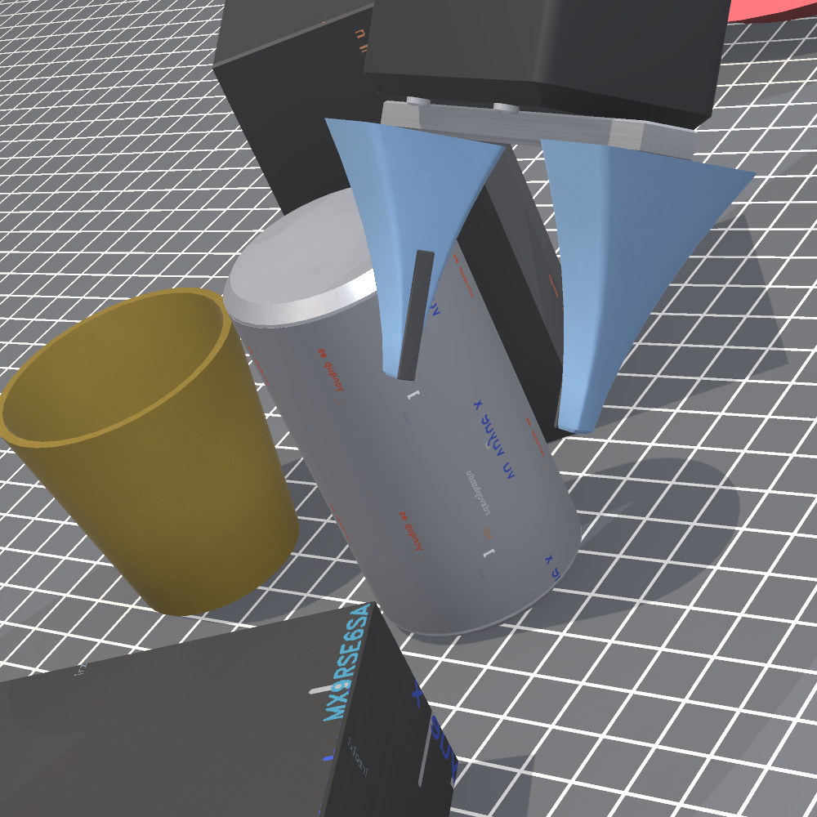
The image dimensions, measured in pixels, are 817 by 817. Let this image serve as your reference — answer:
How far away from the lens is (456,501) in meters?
0.58

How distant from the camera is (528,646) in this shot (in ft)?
1.96

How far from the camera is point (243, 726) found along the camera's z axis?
51.7 centimetres

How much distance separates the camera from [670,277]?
391mm

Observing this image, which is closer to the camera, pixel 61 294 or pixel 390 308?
pixel 390 308

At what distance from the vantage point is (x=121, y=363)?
0.70m

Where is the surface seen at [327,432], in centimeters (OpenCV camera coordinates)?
(-2.2, 0.7, 57.5)

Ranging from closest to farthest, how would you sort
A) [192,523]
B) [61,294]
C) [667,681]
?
[667,681]
[192,523]
[61,294]

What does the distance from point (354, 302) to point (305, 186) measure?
90 mm

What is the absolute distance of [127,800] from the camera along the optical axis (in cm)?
51.1

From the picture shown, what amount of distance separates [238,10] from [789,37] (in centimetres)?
29.8

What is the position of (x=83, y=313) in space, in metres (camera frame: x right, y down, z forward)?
(-0.140, -0.041, 0.899)

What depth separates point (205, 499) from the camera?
0.65 meters

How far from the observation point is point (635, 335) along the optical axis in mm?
394

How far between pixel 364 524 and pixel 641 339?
157 millimetres

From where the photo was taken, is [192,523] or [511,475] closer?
[511,475]

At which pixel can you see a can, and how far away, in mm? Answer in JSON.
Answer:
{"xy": [404, 452], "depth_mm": 573}
